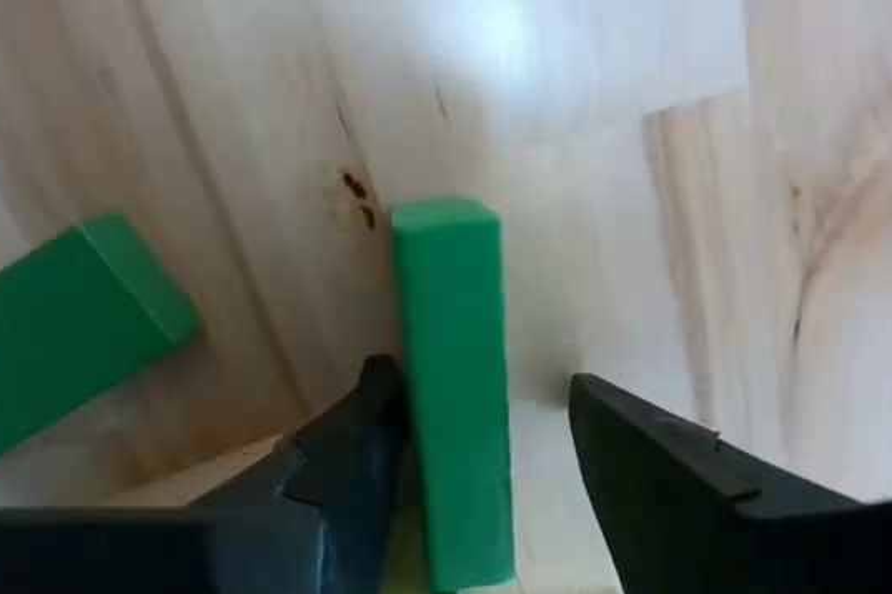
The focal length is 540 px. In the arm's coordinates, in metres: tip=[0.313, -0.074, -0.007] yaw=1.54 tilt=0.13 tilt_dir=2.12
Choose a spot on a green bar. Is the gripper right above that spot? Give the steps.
Green bar: at (32, 360)
Going straight down, the gripper lands at: (494, 393)
Error right in the image ≈ -0.078 m
Error up in the image ≈ 0.016 m
Image right, in the arm's axes = (cos(yaw), sin(yaw)) = (cos(1.54), sin(1.54)) = (0.031, 1.000)
Image up, in the arm's axes = (-sin(yaw), cos(yaw)) = (-1.000, 0.031)
Move = error right · image right + error up · image up = -0.078 · (0.031, 1.000) + 0.016 · (-1.000, 0.031) = (-0.018, -0.078) m
Goal = tip + move = (0.313, -0.074) + (-0.018, -0.078) = (0.295, -0.152) m
Distance to move = √((-0.018)² + (-0.078)²) = 0.080 m
Lined up (within 0.02 m)? 0.080 ≥ 0.02, so no
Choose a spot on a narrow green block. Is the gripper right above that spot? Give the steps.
Narrow green block: at (451, 360)
Going straight down, the gripper lands at: (494, 393)
Error right in the image ≈ -0.012 m
Error up in the image ≈ 0.018 m
Image right, in the arm's axes = (cos(yaw), sin(yaw)) = (cos(1.54), sin(1.54)) = (0.031, 1.000)
Image up, in the arm's axes = (-sin(yaw), cos(yaw)) = (-1.000, 0.031)
Move = error right · image right + error up · image up = -0.012 · (0.031, 1.000) + 0.018 · (-1.000, 0.031) = (-0.018, -0.011) m
Goal = tip + move = (0.313, -0.074) + (-0.018, -0.011) = (0.295, -0.085) m
Distance to move = √((-0.018)² + (-0.011)²) = 0.021 m
Lined up (within 0.02 m)? 0.021 ≥ 0.02, so no
